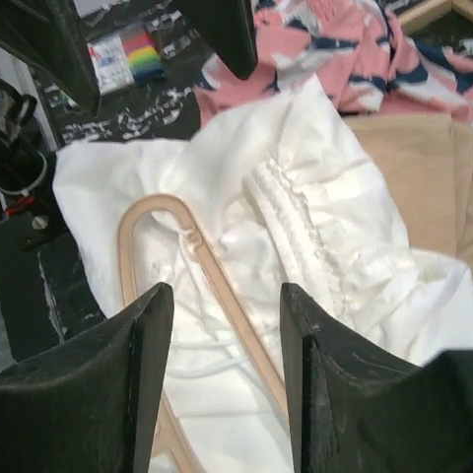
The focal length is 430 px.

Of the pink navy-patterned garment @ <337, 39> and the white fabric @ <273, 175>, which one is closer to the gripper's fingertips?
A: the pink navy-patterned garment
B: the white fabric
B
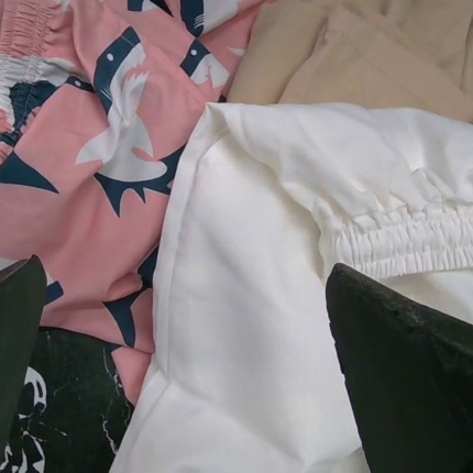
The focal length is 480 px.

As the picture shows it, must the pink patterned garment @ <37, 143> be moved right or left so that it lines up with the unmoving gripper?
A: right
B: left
A
